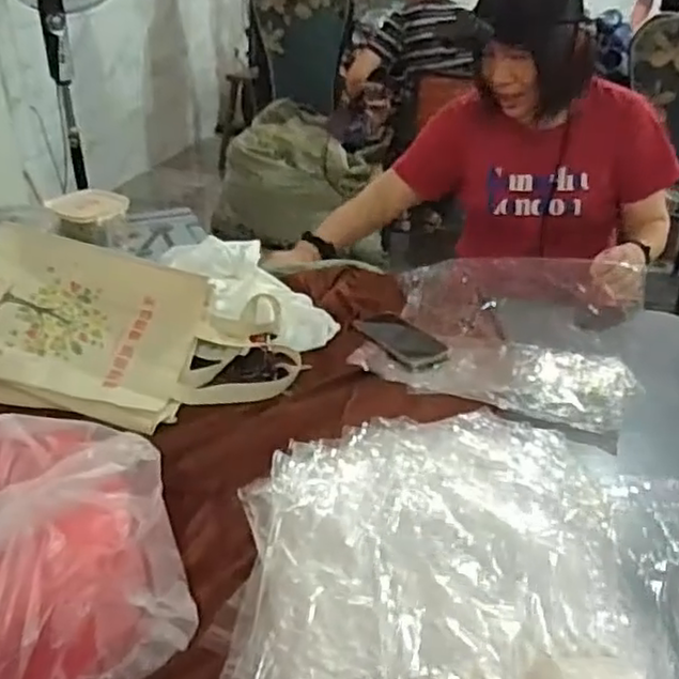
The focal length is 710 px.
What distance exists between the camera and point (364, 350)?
1.002m

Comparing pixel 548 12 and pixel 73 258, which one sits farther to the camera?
pixel 548 12

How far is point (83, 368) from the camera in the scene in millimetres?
901

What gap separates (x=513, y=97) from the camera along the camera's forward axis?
120.8 centimetres

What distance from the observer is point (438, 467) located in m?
0.703

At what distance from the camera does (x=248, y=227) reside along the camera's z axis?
2.640m

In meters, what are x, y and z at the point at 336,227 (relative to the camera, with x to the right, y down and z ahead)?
(-0.004, -0.209, 1.371)

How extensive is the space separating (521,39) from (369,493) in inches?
33.15

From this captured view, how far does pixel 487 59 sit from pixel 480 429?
697 mm

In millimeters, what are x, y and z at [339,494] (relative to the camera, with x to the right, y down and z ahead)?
(0, 146, 662)

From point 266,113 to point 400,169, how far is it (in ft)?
4.712

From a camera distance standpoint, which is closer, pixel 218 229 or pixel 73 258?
pixel 73 258

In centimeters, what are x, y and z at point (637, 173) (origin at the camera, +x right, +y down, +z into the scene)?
(51.0, -28.2, 120.7)

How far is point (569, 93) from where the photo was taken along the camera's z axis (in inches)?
46.24

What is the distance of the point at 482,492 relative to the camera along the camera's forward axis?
672mm

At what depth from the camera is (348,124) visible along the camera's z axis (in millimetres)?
2623

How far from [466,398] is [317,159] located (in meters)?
1.725

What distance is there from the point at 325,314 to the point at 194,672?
0.595 m

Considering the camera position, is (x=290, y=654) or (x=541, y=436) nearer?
(x=290, y=654)

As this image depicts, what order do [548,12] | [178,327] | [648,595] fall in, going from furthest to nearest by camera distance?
[548,12], [178,327], [648,595]

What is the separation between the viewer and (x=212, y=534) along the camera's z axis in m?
0.719

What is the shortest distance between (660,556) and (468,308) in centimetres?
56.5

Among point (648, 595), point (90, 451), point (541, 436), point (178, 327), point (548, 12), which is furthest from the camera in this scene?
point (548, 12)
